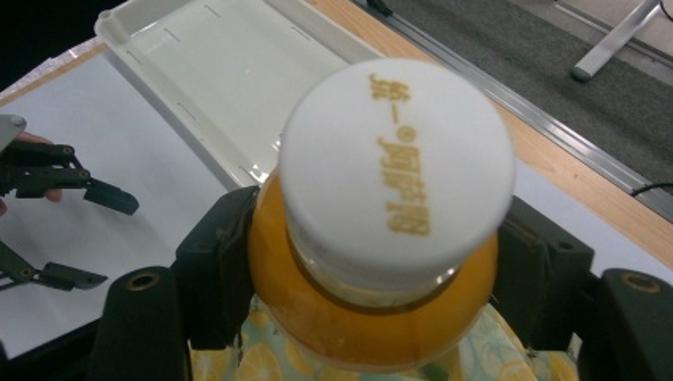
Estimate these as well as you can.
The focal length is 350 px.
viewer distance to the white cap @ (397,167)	5 centimetres
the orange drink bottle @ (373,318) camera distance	7 centimetres
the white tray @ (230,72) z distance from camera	41 centimetres
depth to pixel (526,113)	116 centimetres
